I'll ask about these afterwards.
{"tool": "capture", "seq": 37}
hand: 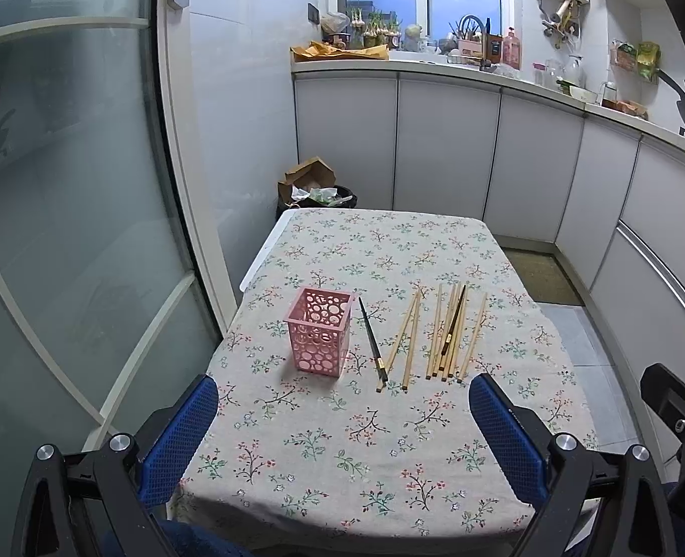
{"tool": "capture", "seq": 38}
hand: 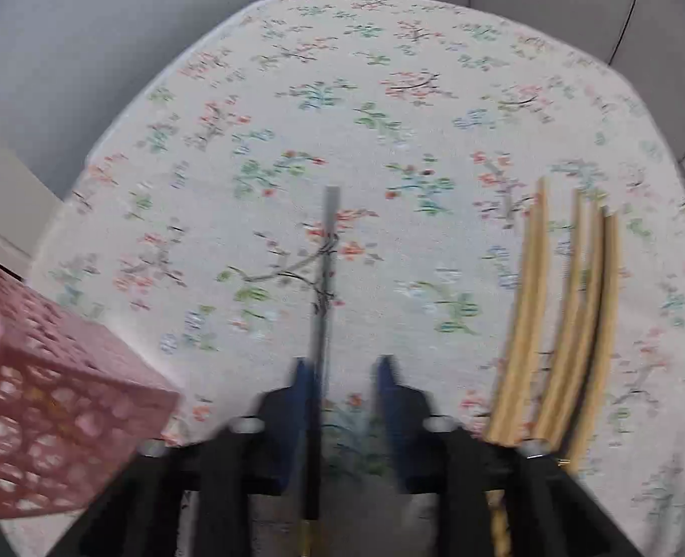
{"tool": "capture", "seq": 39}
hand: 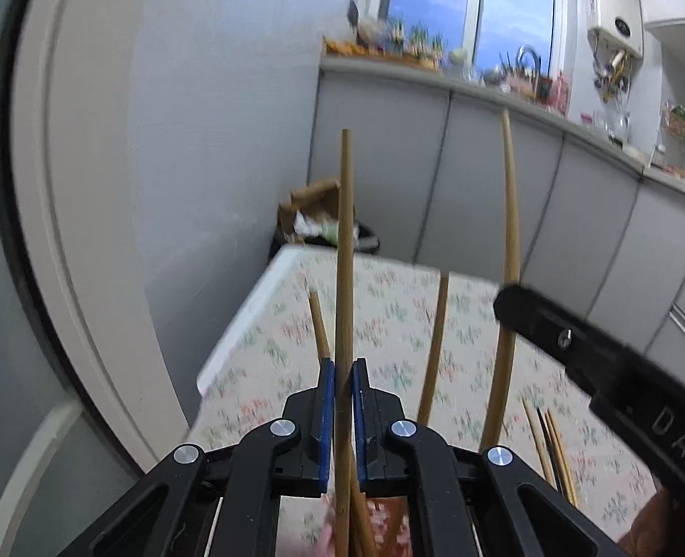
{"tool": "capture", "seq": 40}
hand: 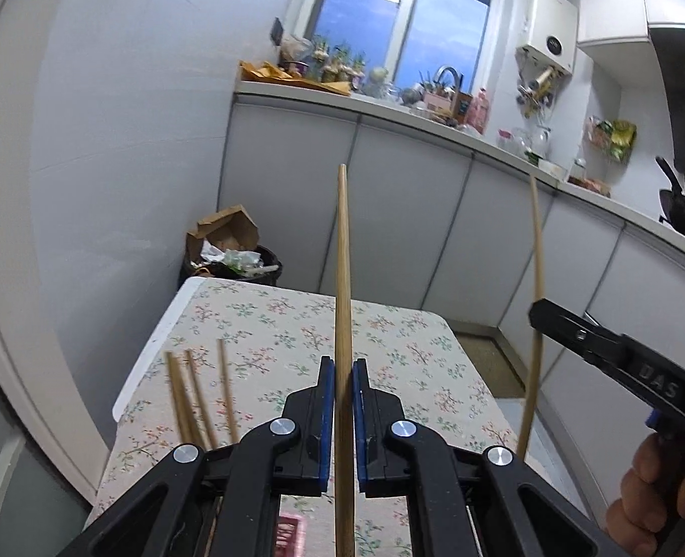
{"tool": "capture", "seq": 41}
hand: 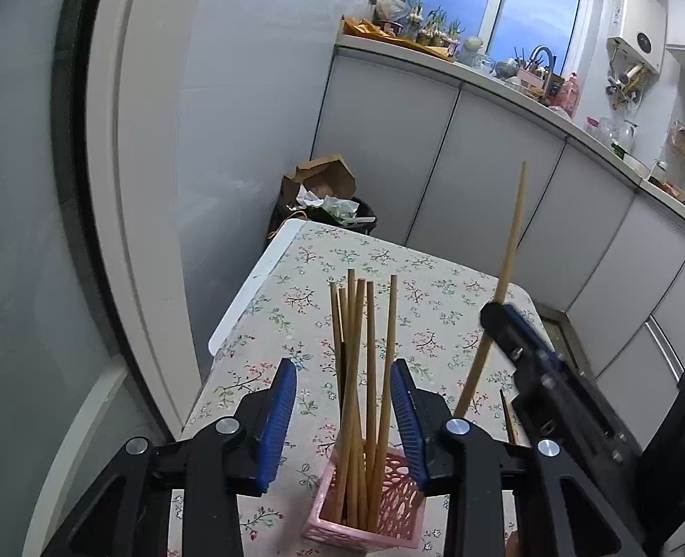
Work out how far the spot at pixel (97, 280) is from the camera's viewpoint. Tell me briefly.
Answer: Maybe 13.2cm.
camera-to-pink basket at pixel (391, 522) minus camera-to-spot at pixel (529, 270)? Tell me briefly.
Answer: -86.7cm.
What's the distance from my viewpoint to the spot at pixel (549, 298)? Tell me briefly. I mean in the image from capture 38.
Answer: Estimated at 12.9cm.
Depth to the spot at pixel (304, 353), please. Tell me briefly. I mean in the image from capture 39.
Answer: The spot at pixel (304, 353) sits about 37.3cm away.
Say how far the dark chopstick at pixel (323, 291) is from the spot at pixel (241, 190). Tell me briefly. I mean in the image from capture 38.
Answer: Roughly 7.9cm.
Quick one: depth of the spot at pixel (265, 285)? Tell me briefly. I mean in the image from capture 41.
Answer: That's 46.8cm.
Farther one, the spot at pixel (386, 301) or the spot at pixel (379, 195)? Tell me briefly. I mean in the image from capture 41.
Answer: It's the spot at pixel (379, 195).
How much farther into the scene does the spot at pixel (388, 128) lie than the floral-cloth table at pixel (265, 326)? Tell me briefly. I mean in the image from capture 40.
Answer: Looks like 35.3cm.
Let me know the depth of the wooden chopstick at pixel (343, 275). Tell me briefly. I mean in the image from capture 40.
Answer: I'd estimate 14.3cm.
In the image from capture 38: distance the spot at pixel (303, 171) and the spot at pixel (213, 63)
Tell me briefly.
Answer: Estimated: 19.2cm.
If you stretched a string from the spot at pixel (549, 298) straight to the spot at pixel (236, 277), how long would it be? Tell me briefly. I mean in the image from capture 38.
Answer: Looks like 15.5cm.
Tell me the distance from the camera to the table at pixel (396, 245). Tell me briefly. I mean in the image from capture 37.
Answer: I'd say 72.8cm.
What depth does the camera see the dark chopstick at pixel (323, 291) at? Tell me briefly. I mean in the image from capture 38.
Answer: 13.9cm from the camera.
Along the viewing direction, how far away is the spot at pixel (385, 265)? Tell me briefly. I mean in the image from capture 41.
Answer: Somewhere near 58.9cm.
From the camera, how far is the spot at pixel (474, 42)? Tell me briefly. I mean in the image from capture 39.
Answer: Depth: 113.8cm.
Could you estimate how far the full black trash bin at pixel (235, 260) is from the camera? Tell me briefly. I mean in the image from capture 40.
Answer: I'd estimate 71.5cm.
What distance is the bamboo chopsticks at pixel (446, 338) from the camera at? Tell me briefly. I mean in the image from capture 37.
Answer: It's 48.4cm away.
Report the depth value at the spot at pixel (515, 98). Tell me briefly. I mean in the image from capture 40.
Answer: Estimated at 128.7cm.
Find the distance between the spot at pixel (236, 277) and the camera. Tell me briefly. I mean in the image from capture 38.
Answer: It's roughly 14.5cm from the lens.
